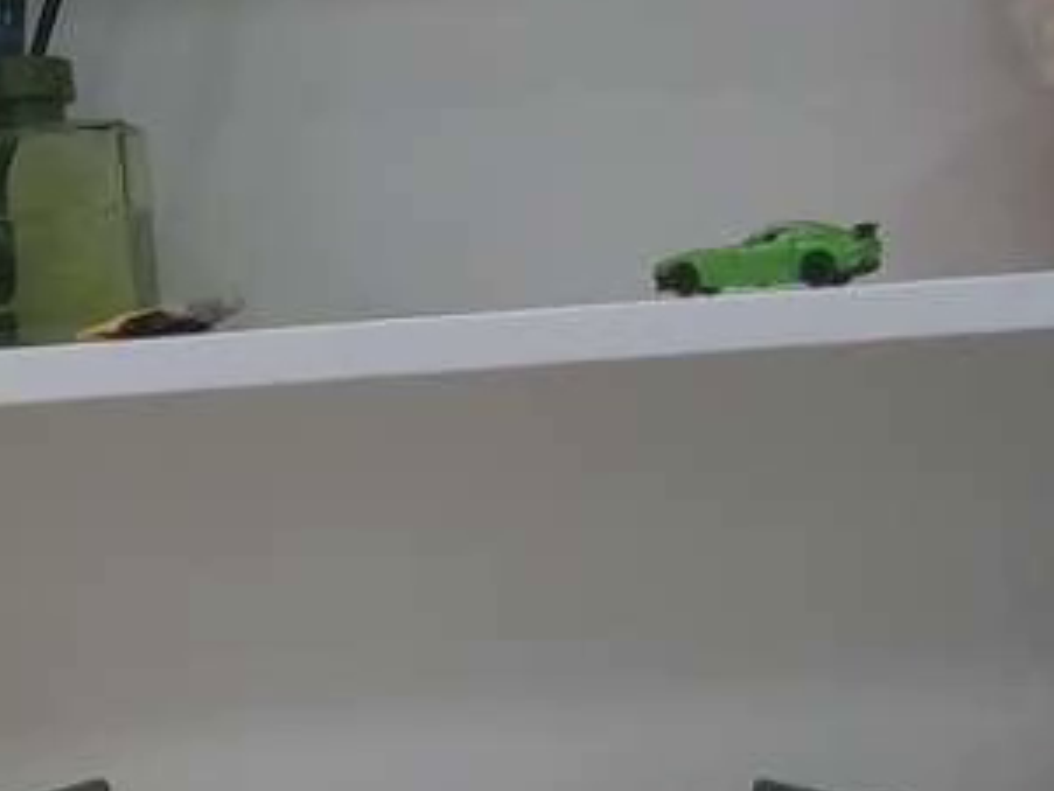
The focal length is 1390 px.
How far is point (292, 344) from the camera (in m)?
0.455
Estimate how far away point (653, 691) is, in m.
0.713
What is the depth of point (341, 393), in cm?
69.7
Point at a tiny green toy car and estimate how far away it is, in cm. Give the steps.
Pixel: (768, 260)
Edges: (655, 265), (879, 249)
Apparent size = √((879 - 655)² + (265 - 249)²) = 225 px
Physical size ≈ 8.0 cm
Distance = focal length · physical size / apparent size = 1390 · 8.0 / 225 = 49.4 cm
